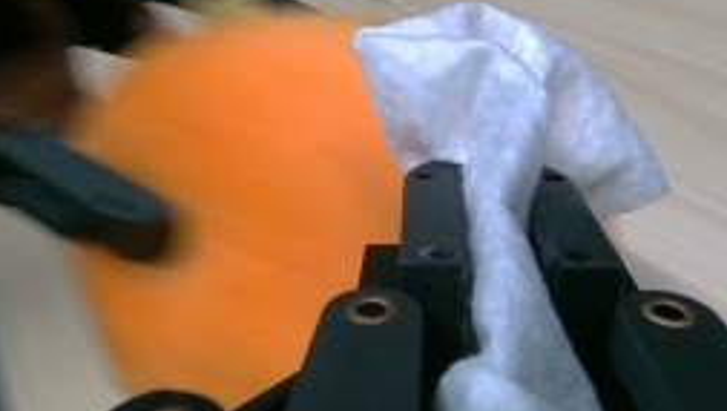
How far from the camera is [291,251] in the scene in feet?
0.35

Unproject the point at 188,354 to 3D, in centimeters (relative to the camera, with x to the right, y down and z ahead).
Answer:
(-2.8, 2.4, 10.6)

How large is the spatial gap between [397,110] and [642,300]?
55mm

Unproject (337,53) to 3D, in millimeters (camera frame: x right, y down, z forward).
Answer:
(-5, -32, 130)

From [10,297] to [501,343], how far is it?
0.29 metres

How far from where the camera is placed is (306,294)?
0.10 m

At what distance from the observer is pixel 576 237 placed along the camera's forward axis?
81 millimetres

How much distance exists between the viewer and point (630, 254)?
19.9cm

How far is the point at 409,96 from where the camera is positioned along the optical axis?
108 mm

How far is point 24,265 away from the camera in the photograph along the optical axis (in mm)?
312

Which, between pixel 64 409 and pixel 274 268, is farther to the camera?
pixel 64 409

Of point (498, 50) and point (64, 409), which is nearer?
point (498, 50)

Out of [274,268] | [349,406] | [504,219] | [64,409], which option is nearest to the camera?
[349,406]

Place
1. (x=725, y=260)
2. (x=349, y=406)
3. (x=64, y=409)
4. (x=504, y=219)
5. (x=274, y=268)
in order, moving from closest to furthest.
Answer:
(x=349, y=406)
(x=504, y=219)
(x=274, y=268)
(x=725, y=260)
(x=64, y=409)

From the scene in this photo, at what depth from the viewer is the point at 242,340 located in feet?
0.34

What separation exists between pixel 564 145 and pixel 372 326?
63 mm

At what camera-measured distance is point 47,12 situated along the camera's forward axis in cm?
18.3

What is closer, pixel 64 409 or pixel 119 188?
pixel 119 188

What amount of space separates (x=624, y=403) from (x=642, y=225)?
152 millimetres

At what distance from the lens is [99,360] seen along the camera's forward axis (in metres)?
0.25

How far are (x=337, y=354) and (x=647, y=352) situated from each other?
0.102 ft

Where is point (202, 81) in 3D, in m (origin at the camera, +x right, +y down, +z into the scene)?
(-0.032, -0.025, 0.129)

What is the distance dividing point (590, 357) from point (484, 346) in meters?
0.02
